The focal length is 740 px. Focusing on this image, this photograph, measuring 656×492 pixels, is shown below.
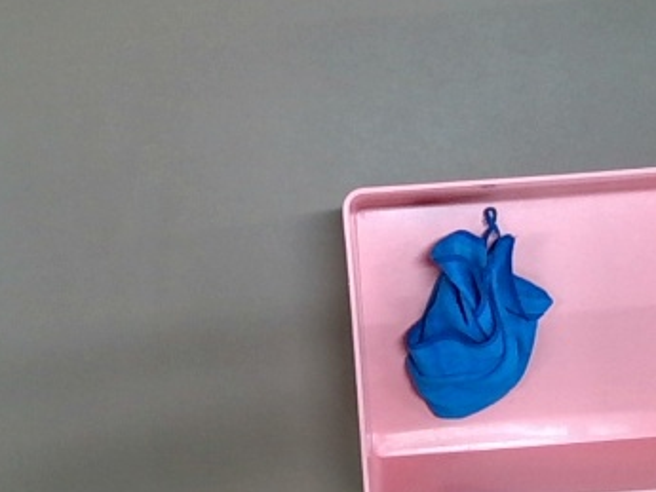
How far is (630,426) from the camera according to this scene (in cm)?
62.2

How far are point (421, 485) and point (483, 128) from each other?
293 mm

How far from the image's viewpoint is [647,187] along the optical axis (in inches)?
23.99

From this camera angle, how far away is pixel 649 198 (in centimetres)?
61.1

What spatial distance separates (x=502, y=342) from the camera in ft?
1.91

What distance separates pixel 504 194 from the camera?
2.002ft

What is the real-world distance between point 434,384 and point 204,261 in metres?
0.22

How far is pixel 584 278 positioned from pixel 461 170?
0.14 metres

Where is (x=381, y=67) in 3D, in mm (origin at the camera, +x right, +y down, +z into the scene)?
(43, -143, 609)

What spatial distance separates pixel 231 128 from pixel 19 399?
29.7 centimetres

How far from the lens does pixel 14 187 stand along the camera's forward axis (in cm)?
61.8

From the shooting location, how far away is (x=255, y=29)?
1.996 feet

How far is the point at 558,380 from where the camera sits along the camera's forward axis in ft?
2.04

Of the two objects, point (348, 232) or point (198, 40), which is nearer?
point (348, 232)

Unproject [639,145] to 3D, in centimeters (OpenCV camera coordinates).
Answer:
(25.5, -8.2, 60.9)

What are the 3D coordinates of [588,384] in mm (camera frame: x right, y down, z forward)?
(223, 119, 620)

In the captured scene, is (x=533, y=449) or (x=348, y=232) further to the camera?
(x=533, y=449)

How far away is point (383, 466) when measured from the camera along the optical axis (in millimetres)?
609

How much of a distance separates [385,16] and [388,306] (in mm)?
235

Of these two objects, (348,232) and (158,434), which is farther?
(158,434)

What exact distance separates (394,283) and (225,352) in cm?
15.5
